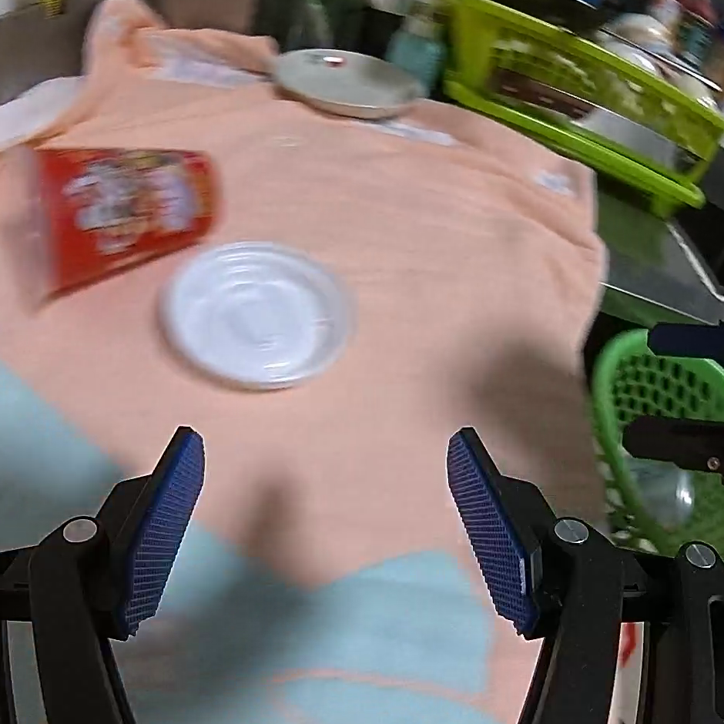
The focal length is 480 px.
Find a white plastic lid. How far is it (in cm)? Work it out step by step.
Position in the image: (257, 315)
Edge pixels: (174, 275), (338, 353)
Span in the image = √((338 − 174)² + (353 − 275)²) = 182 px
Physical span ≈ 9.5 cm
Depth = focal length × physical span ÷ span in the image = 480 × 9.5 ÷ 182 = 25.1 cm
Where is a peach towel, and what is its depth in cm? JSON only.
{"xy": [437, 249], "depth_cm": 33.3}
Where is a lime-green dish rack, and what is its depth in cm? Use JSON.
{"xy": [576, 87], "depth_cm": 44.8}
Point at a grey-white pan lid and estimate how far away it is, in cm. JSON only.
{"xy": [346, 82], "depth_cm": 54.6}
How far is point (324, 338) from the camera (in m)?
0.248
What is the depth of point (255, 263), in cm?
26.6
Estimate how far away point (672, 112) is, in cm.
43.3
